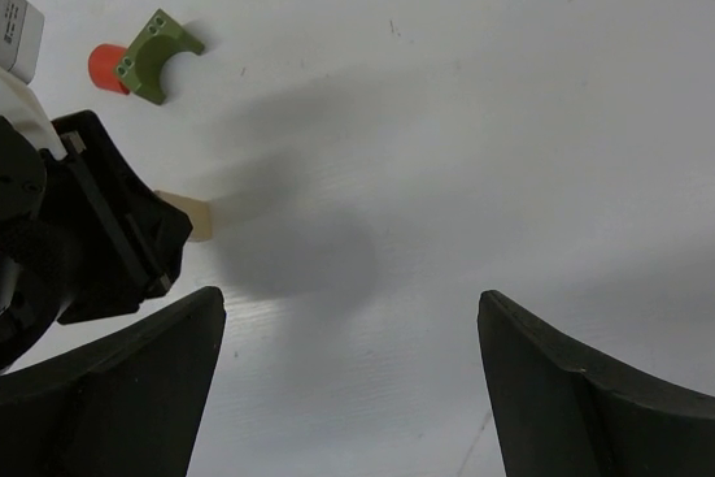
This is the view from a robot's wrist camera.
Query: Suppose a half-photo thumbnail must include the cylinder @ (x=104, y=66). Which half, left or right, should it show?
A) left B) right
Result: A
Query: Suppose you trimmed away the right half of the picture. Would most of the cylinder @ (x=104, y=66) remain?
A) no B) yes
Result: B
